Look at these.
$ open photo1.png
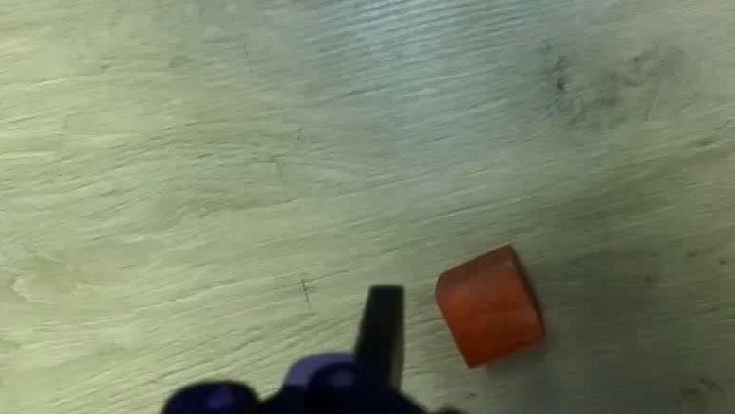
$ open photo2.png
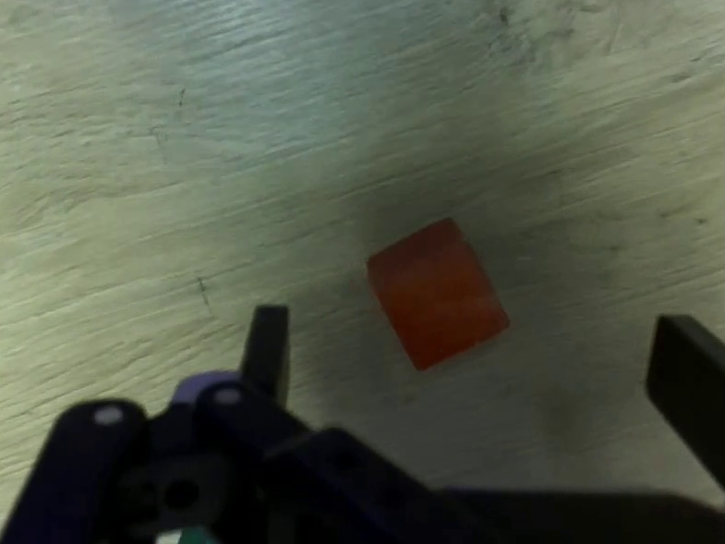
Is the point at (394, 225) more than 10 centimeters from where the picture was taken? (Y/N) Y
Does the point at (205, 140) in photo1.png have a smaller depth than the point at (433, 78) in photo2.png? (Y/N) N
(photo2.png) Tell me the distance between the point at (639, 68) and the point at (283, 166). Approx. 14.4 centimeters
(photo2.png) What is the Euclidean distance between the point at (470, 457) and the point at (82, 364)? Approx. 17.7 centimeters
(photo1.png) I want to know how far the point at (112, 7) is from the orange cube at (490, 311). Approx. 23.2 centimeters
